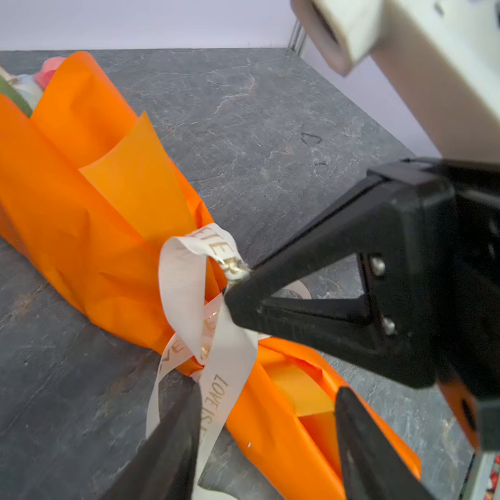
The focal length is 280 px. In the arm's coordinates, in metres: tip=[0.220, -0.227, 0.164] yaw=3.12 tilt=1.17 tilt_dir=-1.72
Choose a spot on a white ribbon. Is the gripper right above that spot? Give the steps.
White ribbon: pixel (224, 361)
Spot straight below the gripper: (197, 456)
Error right in the picture ≈ -0.006 m (measured in the arm's xy plane; from this camera angle, the point appears right of the landing spot)
Error up in the picture ≈ 0.026 m
Picture right, in the arm's axes = (cos(yaw), sin(yaw)) = (cos(3.12), sin(3.12)) = (-1.000, 0.022)
Picture up, in the arm's axes = (-sin(yaw), cos(yaw)) = (-0.022, -1.000)
Move = error right × picture right + error up × picture up = -0.006 × (-1.000, 0.022) + 0.026 × (-0.022, -1.000) = (0.005, -0.026) m
Goal = tip + move = (0.220, -0.227) + (0.005, -0.026) = (0.225, -0.253) m
Distance to move = √(0.005² + (-0.026)²) = 0.026 m
Lined up (within 0.02 m)? 0.026 ≥ 0.02, so no
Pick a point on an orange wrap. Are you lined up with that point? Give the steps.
Orange wrap: pixel (71, 179)
Spot straight below the gripper: (197, 456)
Error right in the picture ≈ -0.124 m
Error up in the picture ≈ 0.147 m
Picture right, in the arm's axes = (cos(yaw), sin(yaw)) = (cos(3.12), sin(3.12)) = (-1.000, 0.022)
Picture up, in the arm's axes = (-sin(yaw), cos(yaw)) = (-0.022, -1.000)
Move = error right × picture right + error up × picture up = -0.124 × (-1.000, 0.022) + 0.147 × (-0.022, -1.000) = (0.121, -0.150) m
Goal = tip + move = (0.220, -0.227) + (0.121, -0.150) = (0.341, -0.377) m
Distance to move = √(0.121² + (-0.150)²) = 0.193 m
Lined up (within 0.02 m)? 0.193 ≥ 0.02, so no
